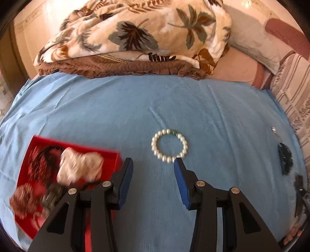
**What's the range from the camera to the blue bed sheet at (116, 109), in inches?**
It's about 10.8 inches away.

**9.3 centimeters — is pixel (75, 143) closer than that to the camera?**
no

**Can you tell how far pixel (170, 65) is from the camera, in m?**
Estimated at 0.347 meters.

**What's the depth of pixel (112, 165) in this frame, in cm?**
19.5 centimeters, roughly.

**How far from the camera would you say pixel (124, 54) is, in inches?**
12.1 inches.

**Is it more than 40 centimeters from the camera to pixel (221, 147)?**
no

